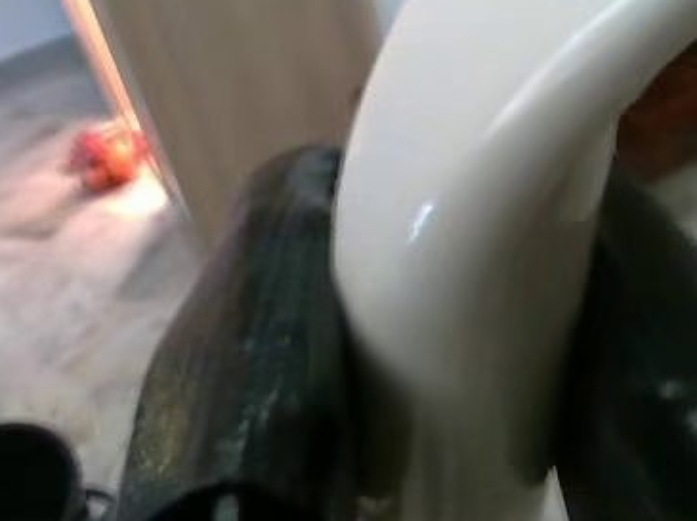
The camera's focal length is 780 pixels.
Guess how far the surface at <400, 378> is from the lens. I need it in millimetres. A rough figure will do. Write numbers in words.
sixty-seven millimetres
Which lies at a shorter distance from the camera: the surface at <102, 485> or the surface at <472, 424>?
the surface at <472, 424>
From where this photo was taken, how far away is the surface at <375, 319>? I need it in millimetres. A rough figure will do. Write numbers in words.
sixty-six millimetres
What's the length of the vector from the surface at <375, 319> to the surface at <102, 485>? I need it in millimetres. A rough figure will do. Write numbers in words.
one thousand one hundred fifty-four millimetres
